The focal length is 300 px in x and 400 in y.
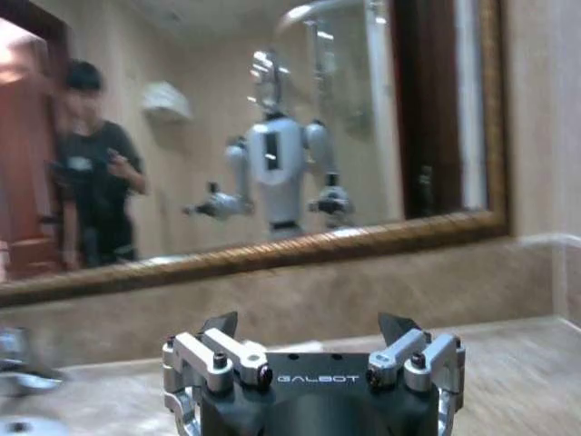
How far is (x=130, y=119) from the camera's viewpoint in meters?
2.31

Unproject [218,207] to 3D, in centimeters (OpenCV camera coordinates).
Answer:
(-34.8, -6.4, 137.6)

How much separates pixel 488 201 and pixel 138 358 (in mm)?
794

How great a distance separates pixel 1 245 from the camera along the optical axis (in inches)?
83.01

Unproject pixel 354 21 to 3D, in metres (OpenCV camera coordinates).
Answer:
(0.521, -1.296, 2.476)

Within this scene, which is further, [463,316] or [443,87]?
[443,87]

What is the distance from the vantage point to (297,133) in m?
1.41

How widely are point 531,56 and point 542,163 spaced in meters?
0.15

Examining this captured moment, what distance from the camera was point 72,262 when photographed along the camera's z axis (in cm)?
160.7

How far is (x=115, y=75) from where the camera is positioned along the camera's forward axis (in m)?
2.24

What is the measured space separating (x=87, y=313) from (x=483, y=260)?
0.88 m

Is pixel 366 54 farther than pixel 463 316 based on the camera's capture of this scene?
Yes

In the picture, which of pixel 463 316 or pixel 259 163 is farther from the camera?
pixel 259 163

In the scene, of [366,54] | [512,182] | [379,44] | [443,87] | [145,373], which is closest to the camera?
[512,182]

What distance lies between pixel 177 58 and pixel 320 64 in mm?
1389

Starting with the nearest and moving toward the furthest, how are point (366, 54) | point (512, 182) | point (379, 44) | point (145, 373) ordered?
point (512, 182)
point (145, 373)
point (379, 44)
point (366, 54)

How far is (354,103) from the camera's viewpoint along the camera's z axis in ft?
8.87

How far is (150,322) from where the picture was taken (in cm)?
68.0

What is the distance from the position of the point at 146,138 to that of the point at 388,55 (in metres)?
1.96

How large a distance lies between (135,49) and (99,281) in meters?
2.34

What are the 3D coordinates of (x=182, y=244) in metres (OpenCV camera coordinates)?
(-1.015, 0.132, 2.718)

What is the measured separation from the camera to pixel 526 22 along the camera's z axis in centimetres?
52.9

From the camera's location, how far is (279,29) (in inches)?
105.66
